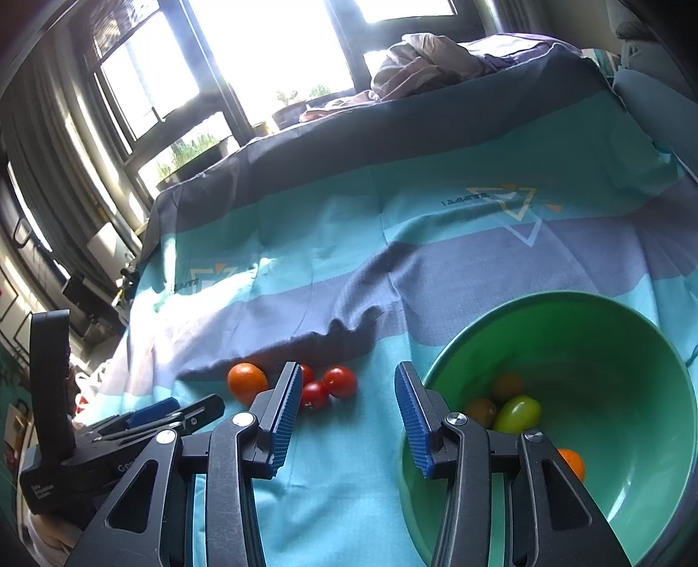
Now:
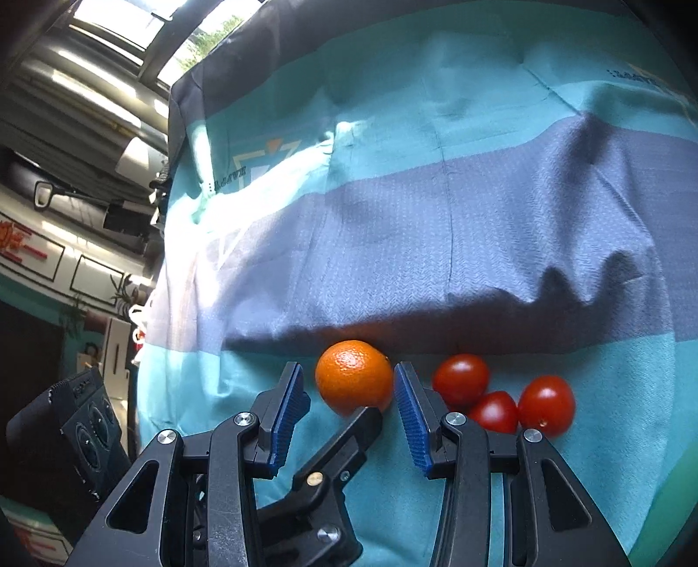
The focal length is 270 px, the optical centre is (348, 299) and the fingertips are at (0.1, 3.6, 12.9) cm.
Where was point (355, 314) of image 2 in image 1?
[252, 351]
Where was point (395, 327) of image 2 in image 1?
[268, 355]
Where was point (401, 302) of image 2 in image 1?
[272, 343]
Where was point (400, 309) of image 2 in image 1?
[271, 346]
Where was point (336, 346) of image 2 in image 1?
[241, 364]
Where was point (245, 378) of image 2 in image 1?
[187, 396]
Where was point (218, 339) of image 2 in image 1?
[170, 380]
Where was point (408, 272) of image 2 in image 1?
[278, 334]
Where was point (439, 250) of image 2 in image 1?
[294, 324]
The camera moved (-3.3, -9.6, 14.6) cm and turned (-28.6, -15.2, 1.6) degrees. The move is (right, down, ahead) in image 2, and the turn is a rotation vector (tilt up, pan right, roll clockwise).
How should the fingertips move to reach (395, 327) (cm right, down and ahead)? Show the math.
Same point in image 1: (268, 355)
Lens distortion: small
With the camera's turn undone = (268, 355) rotated by (28.6, 15.2, -1.6) degrees = (342, 218)
Shift in y = 218 - 327 = -109 px
Pixels from centre = 218 - 299 = -81 px
Depth = (focal length · move down - pixels from centre · move ahead) / shift = (270 · (-9.6) - (-81) · 14.6) / (-109) = (-2592 - (-1182.6)) / (-109) = -1409.4 / (-109) = 12.9 cm
Right of the camera = (x - centre x) · depth / focal length = (395 - 348) · 12.9 / 270 = 2.2 cm
Down from the camera = (y - centre y) · depth / focal length = (327 - 299) · 12.9 / 270 = 1.3 cm
From the fingertips = (right, down, depth) - fingertips = (2.2, 1.3, 12.9) - (0.1, 3.6, 12.9) = (2.1, -2.3, 0.0) cm
Between the fingers? no
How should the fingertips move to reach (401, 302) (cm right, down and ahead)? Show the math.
Same point in image 1: (272, 343)
Lens distortion: small
With the camera's turn undone = (272, 343) rotated by (28.6, 15.2, -1.6) degrees = (345, 205)
Shift in y = 205 - 302 = -97 px
Pixels from centre = 205 - 299 = -94 px
Depth = (focal length · move down - pixels from centre · move ahead) / shift = (270 · (-9.6) - (-94) · 14.6) / (-97) = (-2592 - (-1372.4)) / (-97) = -1219.6 / (-97) = 12.6 cm
Right of the camera = (x - centre x) · depth / focal length = (401 - 348) · 12.6 / 270 = 2.5 cm
Down from the camera = (y - centre y) · depth / focal length = (302 - 299) · 12.6 / 270 = 0.1 cm
From the fingertips = (right, down, depth) - fingertips = (2.5, 0.1, 12.6) - (0.1, 3.6, 12.9) = (2.4, -3.5, -0.3) cm
Between the fingers? no
